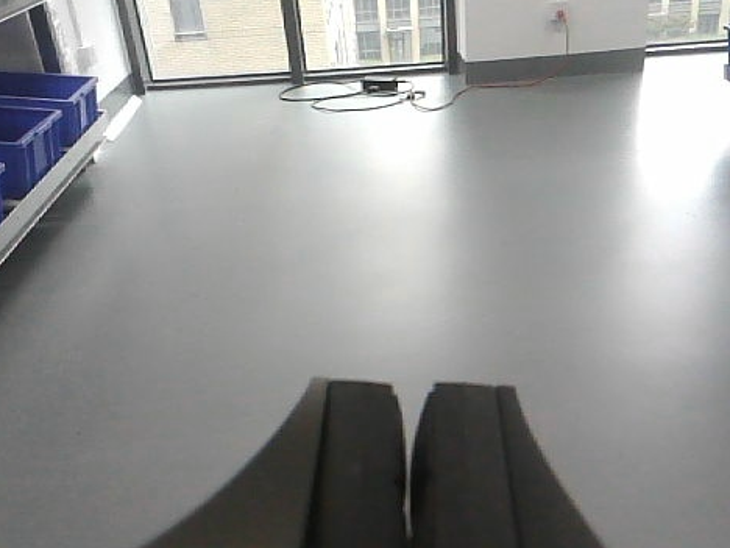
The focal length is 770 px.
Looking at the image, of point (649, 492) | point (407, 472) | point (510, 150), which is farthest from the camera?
point (510, 150)

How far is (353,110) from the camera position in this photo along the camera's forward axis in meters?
3.516

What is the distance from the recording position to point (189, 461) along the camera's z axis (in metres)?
1.467

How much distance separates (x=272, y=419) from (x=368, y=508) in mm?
1497

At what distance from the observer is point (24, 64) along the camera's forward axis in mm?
2901

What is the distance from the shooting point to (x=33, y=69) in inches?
114.91

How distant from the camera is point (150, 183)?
284.6 cm

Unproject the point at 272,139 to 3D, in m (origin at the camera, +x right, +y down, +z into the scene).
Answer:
(-0.381, -0.558, 3.202)

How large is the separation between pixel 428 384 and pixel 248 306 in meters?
0.578

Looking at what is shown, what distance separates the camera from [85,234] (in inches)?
97.20

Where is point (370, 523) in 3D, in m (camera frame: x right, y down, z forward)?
(0.001, 0.031, 0.098)

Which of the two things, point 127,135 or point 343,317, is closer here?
point 343,317

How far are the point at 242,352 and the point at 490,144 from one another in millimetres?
1539

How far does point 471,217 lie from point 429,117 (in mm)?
1070

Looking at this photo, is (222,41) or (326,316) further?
(222,41)

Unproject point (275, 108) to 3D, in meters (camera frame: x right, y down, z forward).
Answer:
(-0.417, -0.778, 3.625)

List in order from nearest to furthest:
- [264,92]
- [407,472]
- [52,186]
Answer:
[407,472]
[52,186]
[264,92]

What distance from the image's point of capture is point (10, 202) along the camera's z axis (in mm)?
2111

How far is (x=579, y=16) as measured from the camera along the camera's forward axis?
3.596m

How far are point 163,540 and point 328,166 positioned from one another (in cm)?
281.1

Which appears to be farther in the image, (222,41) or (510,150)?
(222,41)

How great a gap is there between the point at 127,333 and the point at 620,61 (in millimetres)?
2796

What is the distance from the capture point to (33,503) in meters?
1.403
